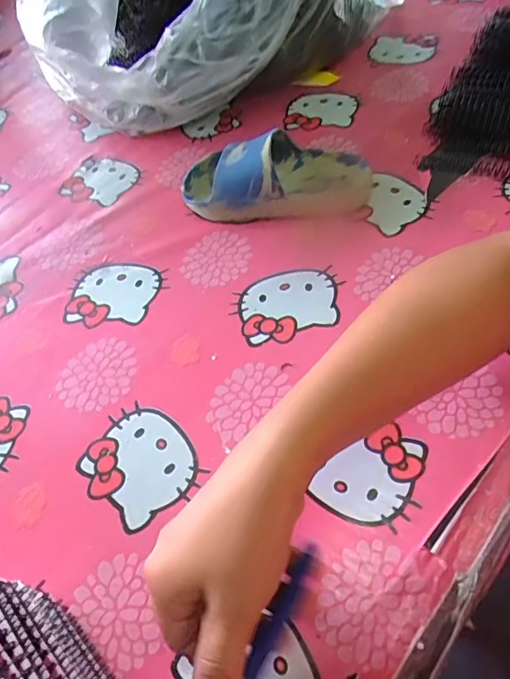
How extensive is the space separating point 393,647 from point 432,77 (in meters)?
0.548

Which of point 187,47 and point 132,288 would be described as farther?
point 187,47

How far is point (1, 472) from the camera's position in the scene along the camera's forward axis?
14.17 inches

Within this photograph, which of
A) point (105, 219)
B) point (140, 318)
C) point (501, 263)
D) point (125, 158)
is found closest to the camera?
point (501, 263)

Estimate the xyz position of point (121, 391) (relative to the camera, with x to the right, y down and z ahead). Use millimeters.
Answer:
(-105, 41, 384)

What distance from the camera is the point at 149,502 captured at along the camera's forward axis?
33.2 cm

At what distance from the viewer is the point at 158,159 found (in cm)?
55.0

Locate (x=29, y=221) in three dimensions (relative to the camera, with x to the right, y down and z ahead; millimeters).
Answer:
(-238, -125, 515)

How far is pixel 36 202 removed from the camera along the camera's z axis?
53.2 centimetres

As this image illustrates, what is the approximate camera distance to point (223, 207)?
458 mm

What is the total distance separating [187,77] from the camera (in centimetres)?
49.3

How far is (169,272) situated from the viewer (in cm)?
44.9

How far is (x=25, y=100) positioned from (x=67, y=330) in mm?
422

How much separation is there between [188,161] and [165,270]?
16.2 cm

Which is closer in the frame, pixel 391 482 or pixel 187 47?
pixel 391 482

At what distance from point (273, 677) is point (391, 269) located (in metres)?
0.309

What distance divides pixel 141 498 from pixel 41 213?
342mm

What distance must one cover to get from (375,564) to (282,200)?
0.308 meters

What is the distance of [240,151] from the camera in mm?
451

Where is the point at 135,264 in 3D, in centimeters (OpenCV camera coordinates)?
(-11.3, -7.1, 46.0)

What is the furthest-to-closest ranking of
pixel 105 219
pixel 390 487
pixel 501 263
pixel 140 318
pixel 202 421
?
pixel 105 219 > pixel 140 318 > pixel 202 421 > pixel 390 487 > pixel 501 263

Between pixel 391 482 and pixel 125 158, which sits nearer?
pixel 391 482

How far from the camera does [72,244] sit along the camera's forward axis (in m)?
0.485
